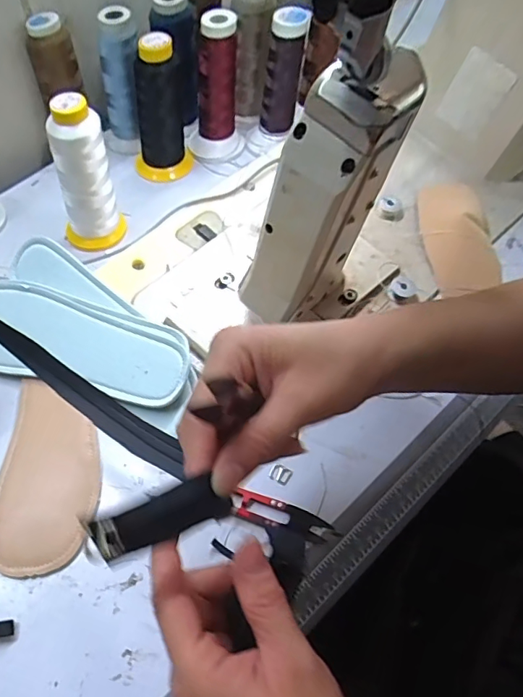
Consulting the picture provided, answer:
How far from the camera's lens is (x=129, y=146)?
60.5 centimetres

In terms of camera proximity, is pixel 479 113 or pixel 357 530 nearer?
pixel 357 530

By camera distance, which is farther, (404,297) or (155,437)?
(404,297)

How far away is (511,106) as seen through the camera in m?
0.551

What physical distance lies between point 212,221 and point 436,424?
27.2 centimetres

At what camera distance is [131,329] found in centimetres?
40.6

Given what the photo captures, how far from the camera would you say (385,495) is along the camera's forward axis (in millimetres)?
380

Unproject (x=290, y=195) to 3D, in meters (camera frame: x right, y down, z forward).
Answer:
(0.013, -0.092, 0.368)

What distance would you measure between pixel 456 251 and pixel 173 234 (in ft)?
0.842

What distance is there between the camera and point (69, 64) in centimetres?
56.4

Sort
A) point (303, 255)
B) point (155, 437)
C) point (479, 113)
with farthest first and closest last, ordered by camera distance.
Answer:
point (479, 113) → point (303, 255) → point (155, 437)

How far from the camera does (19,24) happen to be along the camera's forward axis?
540 millimetres

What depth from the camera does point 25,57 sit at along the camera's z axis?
55.5 cm

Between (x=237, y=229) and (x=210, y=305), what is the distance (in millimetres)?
94

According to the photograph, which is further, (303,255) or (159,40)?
(159,40)

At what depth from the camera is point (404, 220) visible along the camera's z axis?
541 millimetres

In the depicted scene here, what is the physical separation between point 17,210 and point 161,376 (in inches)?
11.70

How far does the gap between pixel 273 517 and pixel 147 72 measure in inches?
16.78

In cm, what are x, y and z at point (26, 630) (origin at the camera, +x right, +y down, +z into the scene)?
(-15.9, 19.1, 27.8)

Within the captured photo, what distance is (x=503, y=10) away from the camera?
51.6 cm

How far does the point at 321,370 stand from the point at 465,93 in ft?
1.401

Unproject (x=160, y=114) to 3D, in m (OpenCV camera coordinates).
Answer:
(-0.110, -0.218, 0.547)

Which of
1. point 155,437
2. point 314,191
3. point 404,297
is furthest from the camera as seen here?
point 404,297
